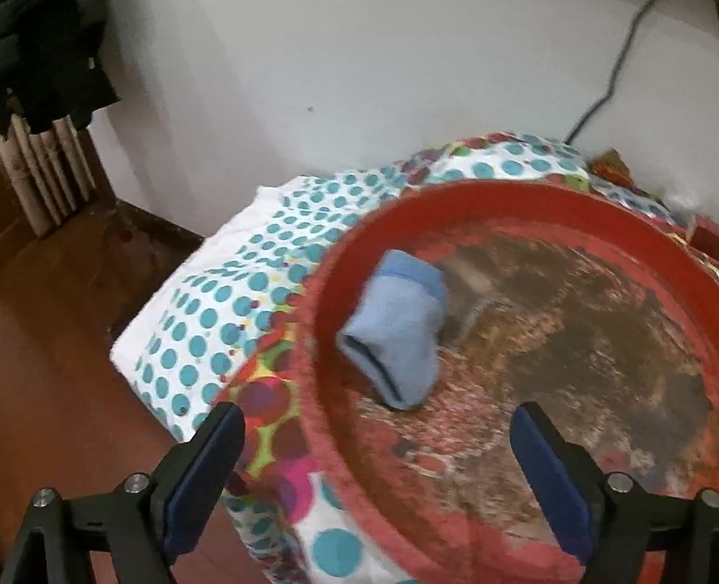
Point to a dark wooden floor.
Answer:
(31, 378)

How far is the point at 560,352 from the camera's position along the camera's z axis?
209mm

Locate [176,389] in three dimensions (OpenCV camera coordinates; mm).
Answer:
(-205, 106, 365)

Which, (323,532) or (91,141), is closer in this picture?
(323,532)

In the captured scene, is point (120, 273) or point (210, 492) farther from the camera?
point (120, 273)

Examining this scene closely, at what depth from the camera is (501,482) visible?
0.513 feet

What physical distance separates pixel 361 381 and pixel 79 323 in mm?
1533

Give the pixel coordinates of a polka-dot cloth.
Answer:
(211, 312)

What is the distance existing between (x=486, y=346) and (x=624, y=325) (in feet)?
0.376

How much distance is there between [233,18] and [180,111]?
386mm

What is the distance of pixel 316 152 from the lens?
2.250 feet

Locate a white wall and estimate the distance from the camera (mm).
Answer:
(379, 48), 473 mm

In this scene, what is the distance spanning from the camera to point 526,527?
137 millimetres

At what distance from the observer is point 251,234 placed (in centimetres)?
59.0

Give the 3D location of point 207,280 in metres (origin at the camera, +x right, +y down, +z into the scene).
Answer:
(-0.194, -0.015, 0.445)

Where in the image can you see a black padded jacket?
(28, 18)

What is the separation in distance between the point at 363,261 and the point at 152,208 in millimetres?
1516

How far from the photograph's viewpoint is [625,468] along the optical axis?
0.147m

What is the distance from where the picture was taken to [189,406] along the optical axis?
35.6cm

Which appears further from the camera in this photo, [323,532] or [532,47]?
[532,47]

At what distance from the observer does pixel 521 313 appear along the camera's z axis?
0.773ft
